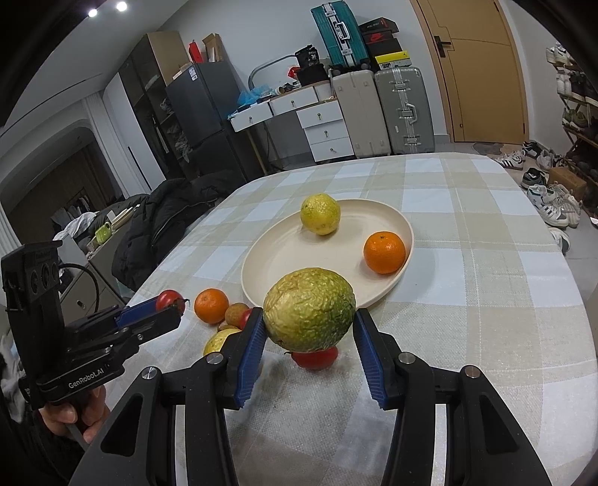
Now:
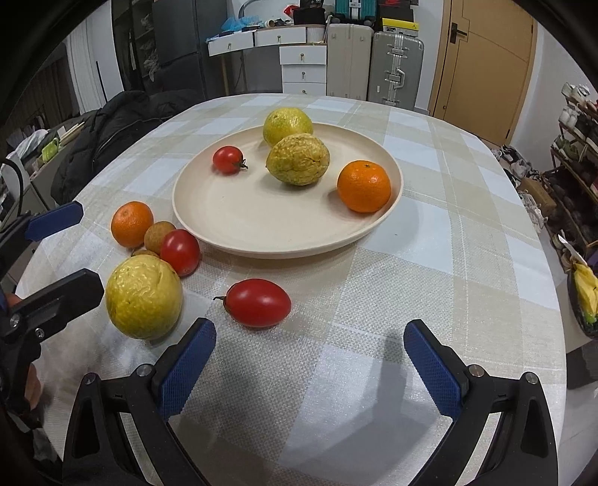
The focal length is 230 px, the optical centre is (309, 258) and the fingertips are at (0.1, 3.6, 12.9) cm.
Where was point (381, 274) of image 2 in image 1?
[404, 319]
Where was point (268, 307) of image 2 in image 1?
[321, 355]
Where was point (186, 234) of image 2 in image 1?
[258, 311]
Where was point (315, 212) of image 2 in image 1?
[351, 279]
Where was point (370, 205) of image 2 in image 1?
[390, 267]
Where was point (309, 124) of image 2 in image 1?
[334, 207]
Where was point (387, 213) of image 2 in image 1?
[403, 269]
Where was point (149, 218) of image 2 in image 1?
[225, 300]
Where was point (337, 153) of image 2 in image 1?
[363, 223]
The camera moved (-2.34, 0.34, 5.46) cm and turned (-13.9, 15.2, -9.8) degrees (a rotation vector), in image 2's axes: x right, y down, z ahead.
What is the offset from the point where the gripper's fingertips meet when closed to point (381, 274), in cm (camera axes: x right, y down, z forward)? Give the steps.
Same point in image 1: (404, 319)
Lens distortion: too large to triangulate
Estimated depth ≈ 14.7 cm
Right of the camera = (x - centre x) × depth / focal length = (381 - 309) × 14.7 / 230 = 4.6 cm
Down from the camera = (y - centre y) × depth / focal length = (274 - 258) × 14.7 / 230 = 1.0 cm
Offset = (right, down, depth) - fingertips = (4.6, 1.0, 14.7) - (0.1, 3.6, 12.9) = (4.5, -2.6, 1.8) cm
Between the fingers? no
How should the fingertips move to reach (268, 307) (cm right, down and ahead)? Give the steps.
Same point in image 1: (321, 355)
Lens distortion: too large to triangulate
Estimated depth ≈ 11.2 cm
Right of the camera ≈ -2.1 cm
Down from the camera ≈ 2.5 cm
Offset = (right, down, depth) - fingertips = (-2.1, 2.5, 11.2) - (0.1, 3.6, 12.9) = (-2.2, -1.1, -1.7) cm
Between the fingers? maybe
